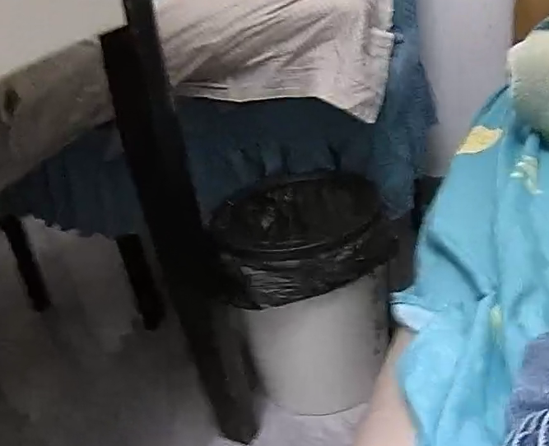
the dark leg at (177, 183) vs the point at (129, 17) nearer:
The point at (129, 17)
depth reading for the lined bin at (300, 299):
0.701 m
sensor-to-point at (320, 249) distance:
0.698 m
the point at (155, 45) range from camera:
0.573 m
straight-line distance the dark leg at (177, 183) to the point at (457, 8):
0.694 m
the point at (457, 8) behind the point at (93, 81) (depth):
0.250 m
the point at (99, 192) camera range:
0.923 m
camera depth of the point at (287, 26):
0.718 m
